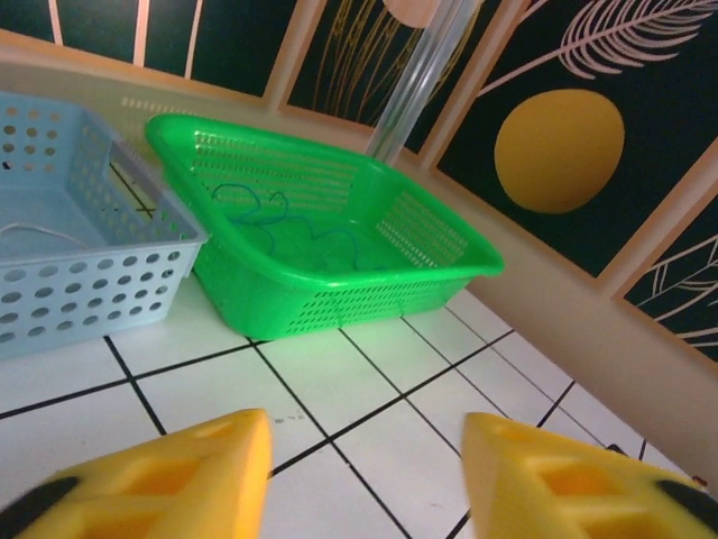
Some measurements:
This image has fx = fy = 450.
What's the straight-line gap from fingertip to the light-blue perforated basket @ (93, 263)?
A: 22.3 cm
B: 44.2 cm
A
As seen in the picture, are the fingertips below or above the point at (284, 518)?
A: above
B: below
A
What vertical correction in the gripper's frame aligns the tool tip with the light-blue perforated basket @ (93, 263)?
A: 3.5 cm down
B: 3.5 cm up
A
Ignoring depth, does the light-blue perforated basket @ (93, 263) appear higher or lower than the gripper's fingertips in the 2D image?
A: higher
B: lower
A
